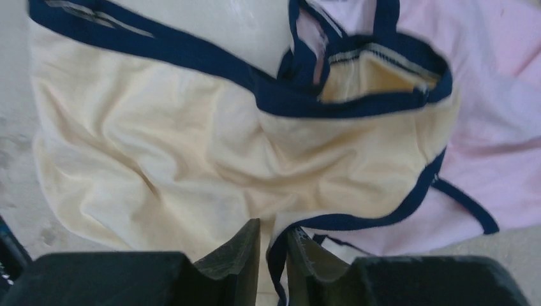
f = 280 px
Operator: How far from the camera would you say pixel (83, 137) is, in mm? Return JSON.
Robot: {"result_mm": 193}
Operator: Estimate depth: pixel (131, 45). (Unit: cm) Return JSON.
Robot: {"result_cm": 18.2}
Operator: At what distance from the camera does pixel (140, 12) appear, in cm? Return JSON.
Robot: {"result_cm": 18.1}
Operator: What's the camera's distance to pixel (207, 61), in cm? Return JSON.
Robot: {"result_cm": 18.1}
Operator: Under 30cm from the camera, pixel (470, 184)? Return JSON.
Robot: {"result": true}
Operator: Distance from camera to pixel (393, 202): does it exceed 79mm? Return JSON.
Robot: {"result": true}
